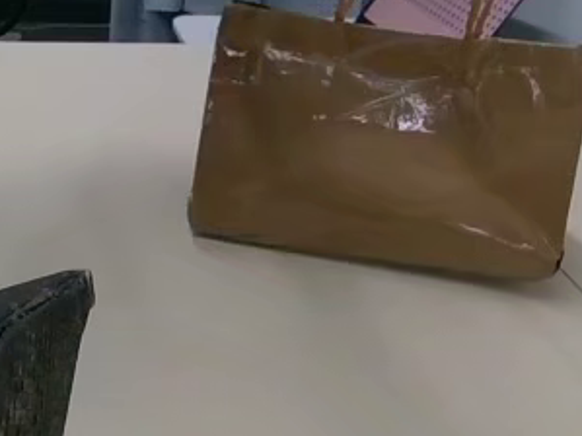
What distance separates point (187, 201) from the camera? 433 millimetres
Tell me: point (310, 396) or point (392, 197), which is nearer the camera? point (310, 396)
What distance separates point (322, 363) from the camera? 357 millimetres
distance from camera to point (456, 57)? 407 millimetres
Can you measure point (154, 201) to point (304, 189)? 102 millimetres
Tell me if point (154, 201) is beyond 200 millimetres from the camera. yep
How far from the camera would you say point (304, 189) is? 418 millimetres
